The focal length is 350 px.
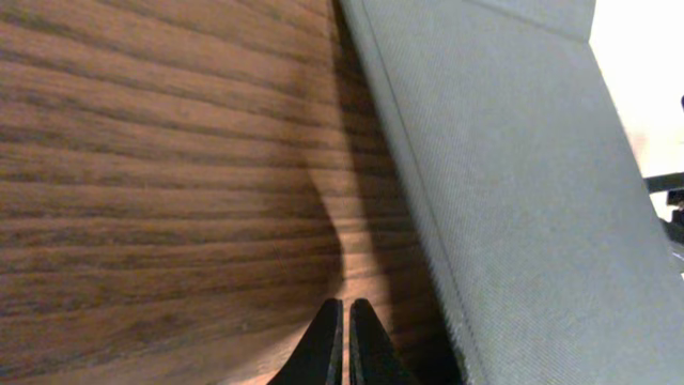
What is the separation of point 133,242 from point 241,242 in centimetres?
2.2

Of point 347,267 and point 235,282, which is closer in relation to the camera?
point 235,282

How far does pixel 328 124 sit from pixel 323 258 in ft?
0.123

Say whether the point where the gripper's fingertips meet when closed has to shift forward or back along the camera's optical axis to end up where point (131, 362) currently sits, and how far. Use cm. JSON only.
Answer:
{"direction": "back", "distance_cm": 2.6}

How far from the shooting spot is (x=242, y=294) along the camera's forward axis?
84mm

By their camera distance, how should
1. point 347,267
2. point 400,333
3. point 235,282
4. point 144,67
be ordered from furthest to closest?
1. point 400,333
2. point 347,267
3. point 235,282
4. point 144,67

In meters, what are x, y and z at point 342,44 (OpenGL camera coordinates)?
(-0.001, 0.038, -0.090)

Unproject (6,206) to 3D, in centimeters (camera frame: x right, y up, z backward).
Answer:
(-5.2, -0.2, -5.3)

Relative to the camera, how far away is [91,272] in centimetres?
6.2

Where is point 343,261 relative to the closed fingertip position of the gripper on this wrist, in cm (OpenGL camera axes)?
(0.1, 1.3, -1.0)

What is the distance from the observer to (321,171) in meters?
0.093

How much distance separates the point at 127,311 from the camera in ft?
0.220

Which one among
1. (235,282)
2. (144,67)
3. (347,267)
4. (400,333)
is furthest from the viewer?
(400,333)

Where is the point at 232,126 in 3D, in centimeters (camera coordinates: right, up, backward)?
(-2.4, 1.4, -7.4)

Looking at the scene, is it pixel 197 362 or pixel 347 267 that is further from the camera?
pixel 347 267

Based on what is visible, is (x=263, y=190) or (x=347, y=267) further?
(x=347, y=267)

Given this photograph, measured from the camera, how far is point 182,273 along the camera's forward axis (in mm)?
73

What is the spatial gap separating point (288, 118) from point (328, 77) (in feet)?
0.053

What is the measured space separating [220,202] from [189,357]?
3.6cm

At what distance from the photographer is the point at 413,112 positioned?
0.331 ft

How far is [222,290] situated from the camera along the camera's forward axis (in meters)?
0.080

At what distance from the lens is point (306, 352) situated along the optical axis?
6.3 centimetres

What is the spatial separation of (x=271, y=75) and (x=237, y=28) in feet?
0.038

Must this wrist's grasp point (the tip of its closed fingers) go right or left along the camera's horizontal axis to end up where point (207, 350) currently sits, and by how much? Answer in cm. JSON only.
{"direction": "left", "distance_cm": 3.1}

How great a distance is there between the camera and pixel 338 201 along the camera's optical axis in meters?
0.099

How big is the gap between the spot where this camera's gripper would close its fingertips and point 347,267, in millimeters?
16

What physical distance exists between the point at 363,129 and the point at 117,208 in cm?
6.4
